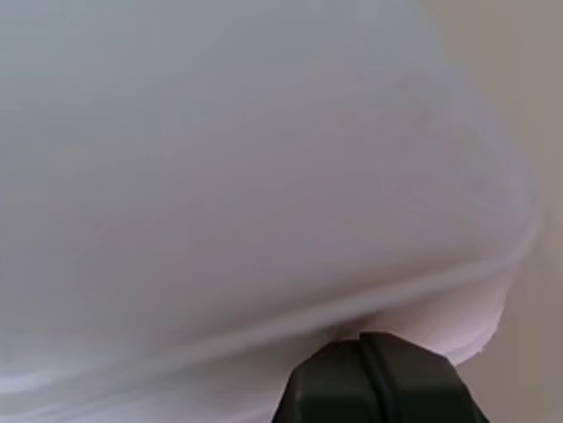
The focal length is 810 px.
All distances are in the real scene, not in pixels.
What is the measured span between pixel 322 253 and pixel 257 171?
1.3 cm

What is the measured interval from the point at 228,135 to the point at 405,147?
0.071ft

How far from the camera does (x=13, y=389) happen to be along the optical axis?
0.080m

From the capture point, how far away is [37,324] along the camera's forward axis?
0.270ft

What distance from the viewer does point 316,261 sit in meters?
0.088

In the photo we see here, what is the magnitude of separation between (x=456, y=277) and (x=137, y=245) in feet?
0.119

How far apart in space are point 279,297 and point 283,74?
3.4 centimetres

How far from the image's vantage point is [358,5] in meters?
0.118

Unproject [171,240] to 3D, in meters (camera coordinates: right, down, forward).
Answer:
(-0.012, 0.003, 0.089)

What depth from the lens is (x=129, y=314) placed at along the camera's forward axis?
0.083m

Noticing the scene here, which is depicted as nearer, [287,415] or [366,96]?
[287,415]

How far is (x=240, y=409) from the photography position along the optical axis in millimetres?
97

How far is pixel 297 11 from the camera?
0.115 metres

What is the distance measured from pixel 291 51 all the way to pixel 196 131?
20mm

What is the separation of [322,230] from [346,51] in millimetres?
31

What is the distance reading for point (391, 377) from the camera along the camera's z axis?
0.074 metres

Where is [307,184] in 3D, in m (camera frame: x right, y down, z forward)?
(0.003, -0.003, 0.095)

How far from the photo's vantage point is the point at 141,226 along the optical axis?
9.0 cm

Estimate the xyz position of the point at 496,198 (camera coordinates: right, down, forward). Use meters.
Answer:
(0.026, -0.002, 0.096)
